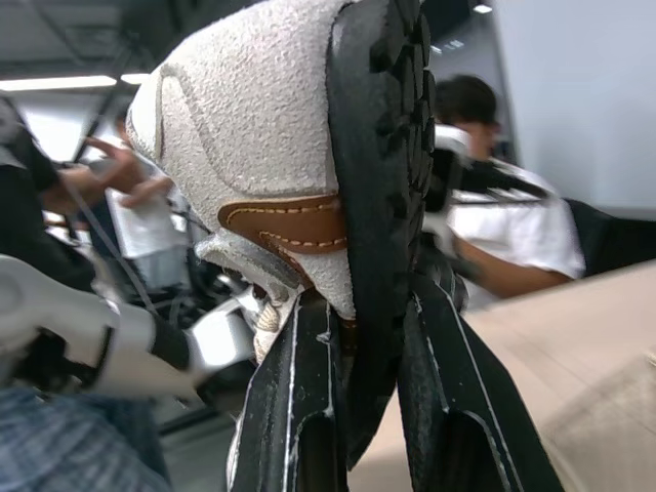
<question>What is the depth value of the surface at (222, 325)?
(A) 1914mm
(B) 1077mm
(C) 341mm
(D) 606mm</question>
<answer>(C) 341mm</answer>
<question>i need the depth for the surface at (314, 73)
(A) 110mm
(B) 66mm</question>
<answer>(B) 66mm</answer>
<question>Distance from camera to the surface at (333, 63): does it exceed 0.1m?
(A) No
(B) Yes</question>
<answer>(A) No</answer>
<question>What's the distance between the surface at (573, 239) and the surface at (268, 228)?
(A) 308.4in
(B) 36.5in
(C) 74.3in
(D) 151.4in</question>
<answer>(B) 36.5in</answer>
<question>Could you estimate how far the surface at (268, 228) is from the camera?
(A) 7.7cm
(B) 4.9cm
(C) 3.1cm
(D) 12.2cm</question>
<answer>(A) 7.7cm</answer>
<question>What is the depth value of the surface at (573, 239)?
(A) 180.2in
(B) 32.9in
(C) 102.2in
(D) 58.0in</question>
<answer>(B) 32.9in</answer>
